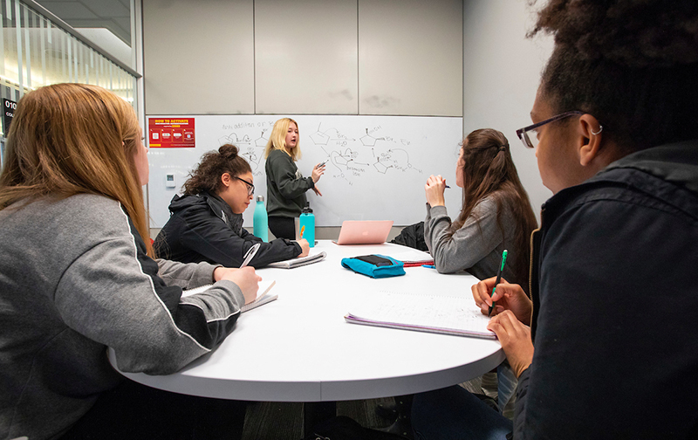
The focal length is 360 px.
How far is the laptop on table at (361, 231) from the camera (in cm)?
195.6
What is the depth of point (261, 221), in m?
1.983
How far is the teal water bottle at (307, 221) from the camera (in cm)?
202.3
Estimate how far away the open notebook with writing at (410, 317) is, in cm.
80.6
